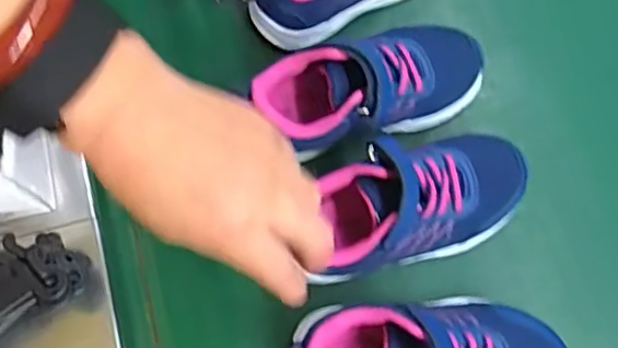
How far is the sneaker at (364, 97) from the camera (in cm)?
45.1
